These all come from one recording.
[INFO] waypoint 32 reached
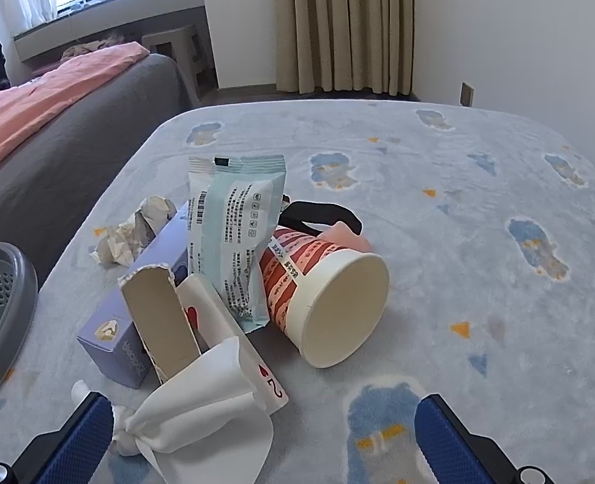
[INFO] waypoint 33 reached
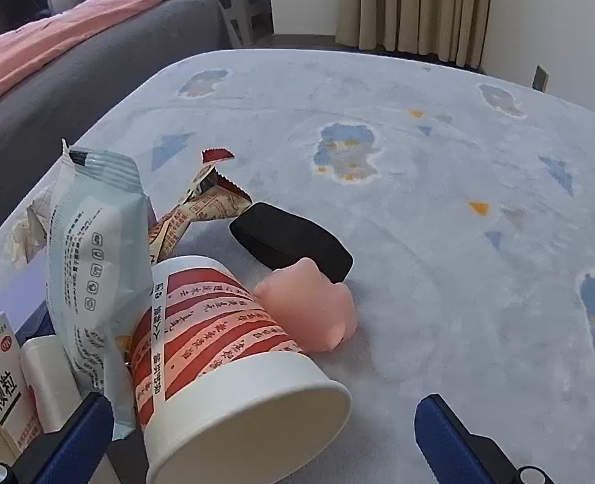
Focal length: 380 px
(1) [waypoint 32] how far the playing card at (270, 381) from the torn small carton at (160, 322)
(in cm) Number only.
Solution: 6.6
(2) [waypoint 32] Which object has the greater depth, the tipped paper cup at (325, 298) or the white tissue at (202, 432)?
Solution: tipped paper cup
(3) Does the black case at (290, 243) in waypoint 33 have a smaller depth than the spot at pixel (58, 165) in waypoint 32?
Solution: Yes.
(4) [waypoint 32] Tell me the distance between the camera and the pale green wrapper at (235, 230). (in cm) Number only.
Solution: 20.4
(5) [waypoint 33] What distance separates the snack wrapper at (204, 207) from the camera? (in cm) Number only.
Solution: 19.5
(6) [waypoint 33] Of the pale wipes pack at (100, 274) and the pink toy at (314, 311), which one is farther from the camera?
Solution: pink toy
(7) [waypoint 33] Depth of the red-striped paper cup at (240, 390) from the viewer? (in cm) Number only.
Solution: 8.9
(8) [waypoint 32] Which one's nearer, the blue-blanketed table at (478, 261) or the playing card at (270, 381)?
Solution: playing card
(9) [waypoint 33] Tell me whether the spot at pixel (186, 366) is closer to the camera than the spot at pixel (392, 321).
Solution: Yes.
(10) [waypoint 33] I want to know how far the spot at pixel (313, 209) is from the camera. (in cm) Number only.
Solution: 23.7
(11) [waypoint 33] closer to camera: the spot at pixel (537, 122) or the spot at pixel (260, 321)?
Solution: spot at pixel (260, 321)
